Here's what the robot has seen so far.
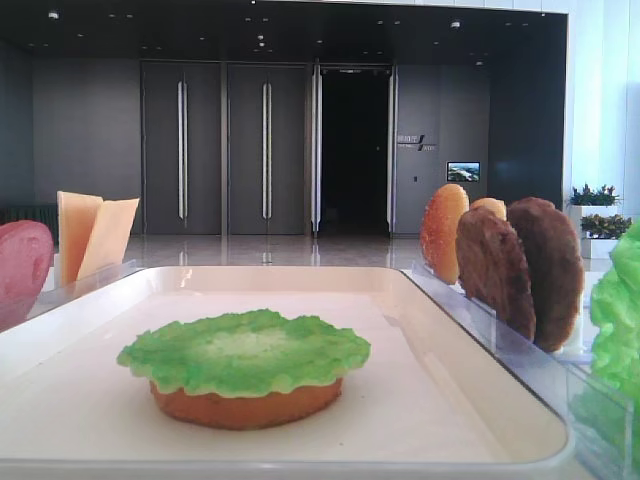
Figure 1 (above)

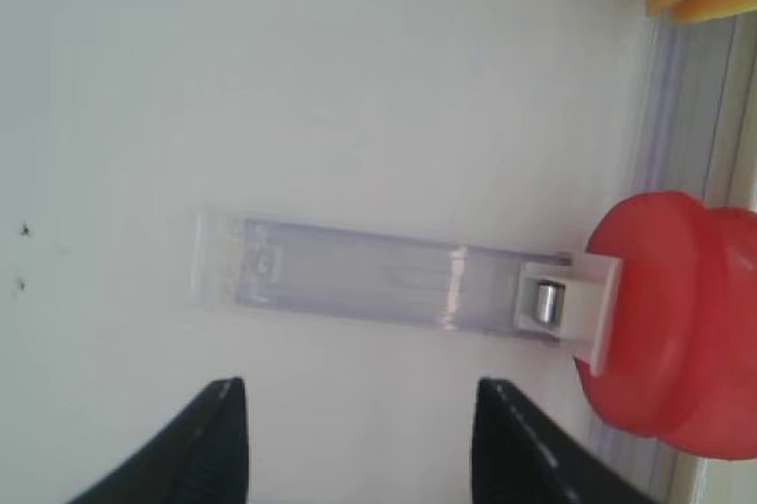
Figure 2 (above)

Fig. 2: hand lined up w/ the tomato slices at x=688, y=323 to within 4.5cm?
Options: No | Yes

No

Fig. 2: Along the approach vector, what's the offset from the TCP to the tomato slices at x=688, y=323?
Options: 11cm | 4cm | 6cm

6cm

